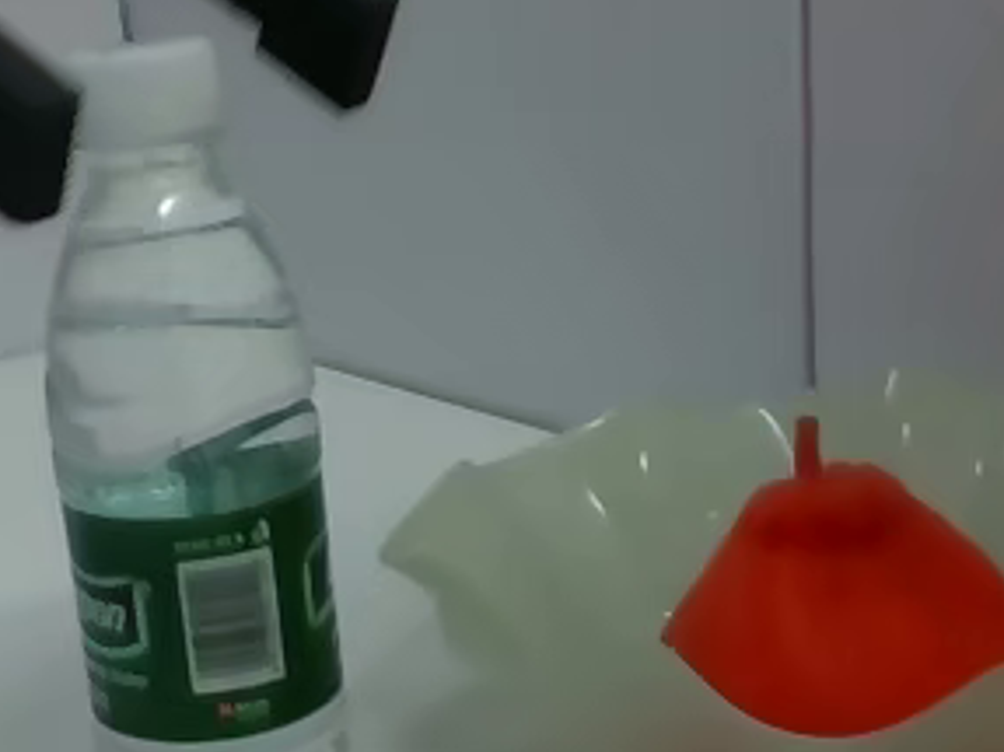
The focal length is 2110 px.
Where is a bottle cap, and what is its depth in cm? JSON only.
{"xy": [152, 96], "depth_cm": 43.1}
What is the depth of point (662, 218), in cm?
67.0
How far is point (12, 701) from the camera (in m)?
0.572
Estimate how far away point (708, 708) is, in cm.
40.2
